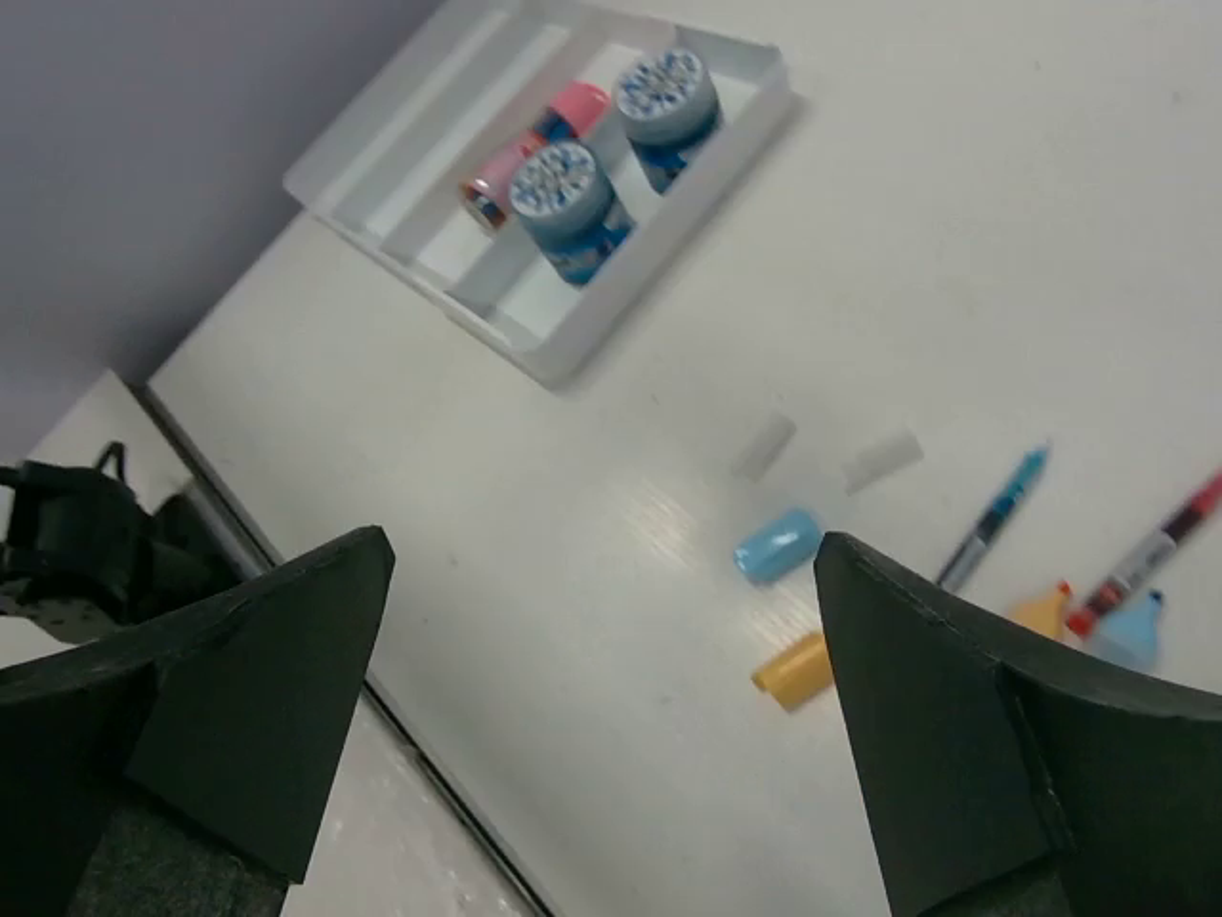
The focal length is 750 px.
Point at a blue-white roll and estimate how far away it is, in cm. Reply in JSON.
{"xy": [562, 195], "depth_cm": 46.1}
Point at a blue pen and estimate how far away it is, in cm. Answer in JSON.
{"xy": [982, 535], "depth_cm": 35.5}
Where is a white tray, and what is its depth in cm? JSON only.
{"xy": [485, 65], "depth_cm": 65.2}
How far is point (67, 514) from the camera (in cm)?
40.9
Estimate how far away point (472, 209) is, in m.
0.545
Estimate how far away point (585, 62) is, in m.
0.614
